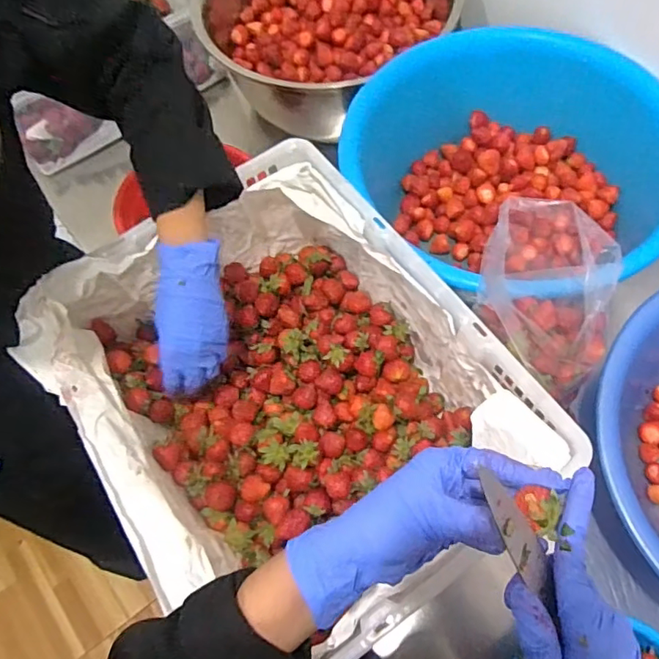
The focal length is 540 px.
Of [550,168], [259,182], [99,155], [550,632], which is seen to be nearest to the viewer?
[550,632]

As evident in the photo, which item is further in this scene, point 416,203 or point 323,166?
point 416,203

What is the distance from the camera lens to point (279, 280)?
2.243 feet

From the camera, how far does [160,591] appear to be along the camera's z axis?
0.436 meters

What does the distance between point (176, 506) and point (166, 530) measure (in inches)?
2.12

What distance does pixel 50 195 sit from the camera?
0.925 meters

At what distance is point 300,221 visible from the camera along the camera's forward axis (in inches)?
28.71

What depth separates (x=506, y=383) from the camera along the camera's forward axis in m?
0.503

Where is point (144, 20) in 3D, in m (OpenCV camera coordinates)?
(-0.154, -0.263, 0.538)

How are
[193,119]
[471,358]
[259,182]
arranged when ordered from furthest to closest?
[259,182] → [193,119] → [471,358]

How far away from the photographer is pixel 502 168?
2.431 ft

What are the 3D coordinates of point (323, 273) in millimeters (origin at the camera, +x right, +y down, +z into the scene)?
(-1, -64, 697)

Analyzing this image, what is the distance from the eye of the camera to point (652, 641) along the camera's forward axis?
0.452m

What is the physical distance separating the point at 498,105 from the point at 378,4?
0.271m

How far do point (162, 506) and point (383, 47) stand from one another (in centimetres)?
72.6

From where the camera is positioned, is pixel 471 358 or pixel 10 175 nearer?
pixel 471 358

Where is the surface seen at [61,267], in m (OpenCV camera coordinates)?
(-0.265, -0.057, 0.607)

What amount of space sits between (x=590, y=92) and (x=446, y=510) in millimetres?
637

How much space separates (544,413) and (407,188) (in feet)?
1.347

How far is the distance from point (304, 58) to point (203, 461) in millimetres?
608

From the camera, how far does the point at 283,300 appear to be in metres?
0.702

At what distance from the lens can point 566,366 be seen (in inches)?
19.14
